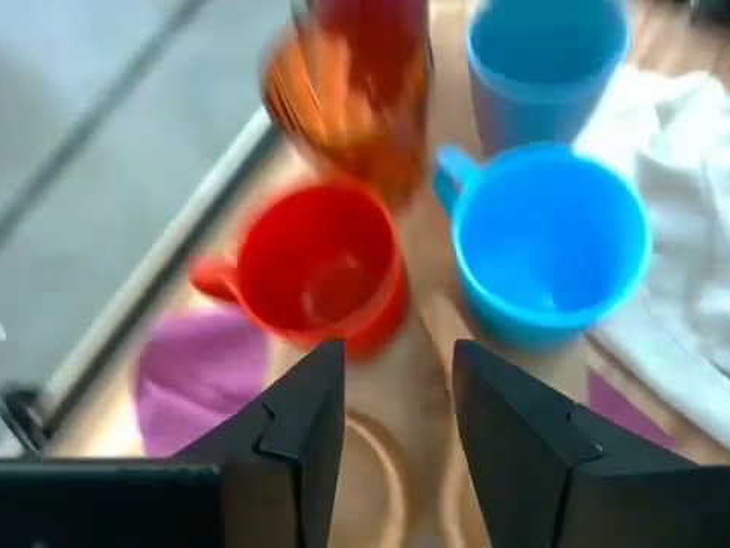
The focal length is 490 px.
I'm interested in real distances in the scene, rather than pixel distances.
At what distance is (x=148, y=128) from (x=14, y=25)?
96.9 centimetres

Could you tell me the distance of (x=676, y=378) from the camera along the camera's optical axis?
394mm

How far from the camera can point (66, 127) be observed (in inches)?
71.99

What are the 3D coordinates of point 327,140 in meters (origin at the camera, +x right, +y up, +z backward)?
(-0.019, 0.069, -0.255)

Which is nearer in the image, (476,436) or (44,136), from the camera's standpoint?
(476,436)

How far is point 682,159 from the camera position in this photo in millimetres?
399

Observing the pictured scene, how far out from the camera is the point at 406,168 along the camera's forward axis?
29.2cm

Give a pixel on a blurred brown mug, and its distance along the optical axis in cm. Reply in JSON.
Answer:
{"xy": [352, 84], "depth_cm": 26.0}

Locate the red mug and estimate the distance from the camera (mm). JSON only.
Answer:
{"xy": [321, 274], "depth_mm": 306}

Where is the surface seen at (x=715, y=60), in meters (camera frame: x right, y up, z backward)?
(0.354, 0.216, -0.496)

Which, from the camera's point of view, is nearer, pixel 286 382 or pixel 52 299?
pixel 286 382

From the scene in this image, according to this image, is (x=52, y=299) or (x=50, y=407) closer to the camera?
(x=50, y=407)

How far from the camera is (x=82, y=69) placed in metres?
1.921

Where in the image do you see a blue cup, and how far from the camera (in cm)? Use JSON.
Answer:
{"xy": [540, 61], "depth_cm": 28.3}

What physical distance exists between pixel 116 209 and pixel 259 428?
5.899 feet

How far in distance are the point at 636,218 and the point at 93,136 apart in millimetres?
1979

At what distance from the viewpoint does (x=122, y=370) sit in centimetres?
49.7

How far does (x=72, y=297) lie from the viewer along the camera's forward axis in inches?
61.11

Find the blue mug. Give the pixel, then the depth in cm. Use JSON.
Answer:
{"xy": [551, 236], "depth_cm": 26.5}

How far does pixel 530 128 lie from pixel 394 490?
0.190 metres

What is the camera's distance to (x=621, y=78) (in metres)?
0.494
